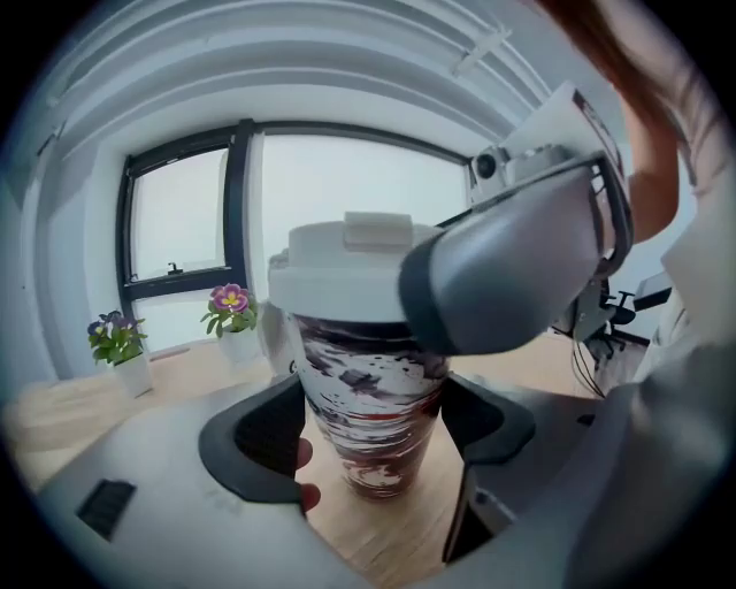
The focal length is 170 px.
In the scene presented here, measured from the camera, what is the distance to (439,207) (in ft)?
3.815

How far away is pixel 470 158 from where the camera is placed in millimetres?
1113

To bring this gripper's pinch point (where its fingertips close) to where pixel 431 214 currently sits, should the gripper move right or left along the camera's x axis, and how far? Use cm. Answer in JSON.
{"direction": "right", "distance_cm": 43.4}

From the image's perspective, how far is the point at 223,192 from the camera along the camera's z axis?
664mm

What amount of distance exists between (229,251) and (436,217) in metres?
1.316

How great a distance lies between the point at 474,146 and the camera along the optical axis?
0.947m

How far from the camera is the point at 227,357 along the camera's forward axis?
286 millimetres

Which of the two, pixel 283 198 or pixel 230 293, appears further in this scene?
pixel 283 198

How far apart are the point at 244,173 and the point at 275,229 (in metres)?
0.351

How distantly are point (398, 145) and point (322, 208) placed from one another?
70.9cm

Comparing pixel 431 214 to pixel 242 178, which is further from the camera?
pixel 431 214

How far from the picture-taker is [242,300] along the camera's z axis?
10.93 inches

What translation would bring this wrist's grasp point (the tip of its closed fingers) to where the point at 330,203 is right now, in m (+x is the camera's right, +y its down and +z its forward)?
(-0.238, -0.574, 0.813)

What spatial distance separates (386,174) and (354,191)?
0.854 feet

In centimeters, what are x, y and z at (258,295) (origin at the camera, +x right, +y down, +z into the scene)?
(-63.4, 1.2, 88.1)

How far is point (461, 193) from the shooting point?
1.210 m

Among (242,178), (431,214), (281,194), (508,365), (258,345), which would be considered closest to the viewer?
(508,365)

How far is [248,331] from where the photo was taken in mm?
283

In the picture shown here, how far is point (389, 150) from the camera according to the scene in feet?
3.171

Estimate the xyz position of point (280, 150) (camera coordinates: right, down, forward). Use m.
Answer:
(-0.524, -0.829, 0.768)

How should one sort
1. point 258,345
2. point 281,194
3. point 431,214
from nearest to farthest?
point 258,345, point 281,194, point 431,214

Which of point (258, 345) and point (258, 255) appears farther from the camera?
point (258, 255)

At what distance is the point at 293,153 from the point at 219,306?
3.340 feet

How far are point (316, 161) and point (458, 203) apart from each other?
1.082m

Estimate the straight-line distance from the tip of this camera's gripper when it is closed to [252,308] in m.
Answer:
0.300

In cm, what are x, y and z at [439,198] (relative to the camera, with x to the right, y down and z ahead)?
(51.6, -70.5, 114.9)

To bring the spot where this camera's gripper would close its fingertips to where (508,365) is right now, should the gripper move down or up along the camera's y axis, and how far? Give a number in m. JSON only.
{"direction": "down", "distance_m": 0.077}
